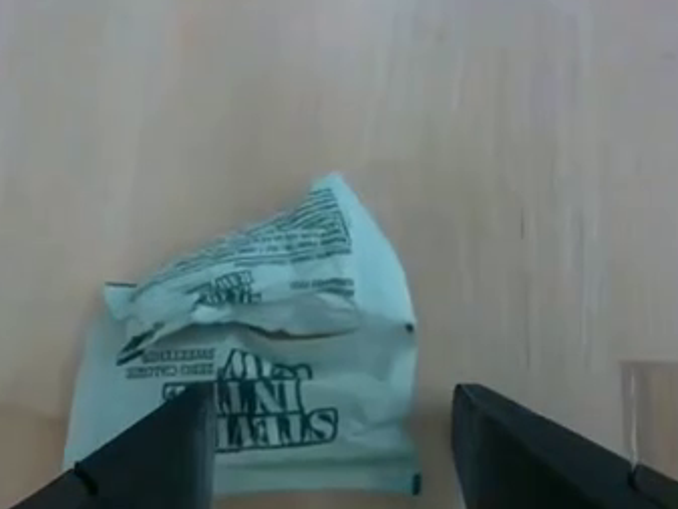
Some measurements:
What's the sideways correction so the jaws line up with the pale green-and-white packet?
=> 16 millimetres left
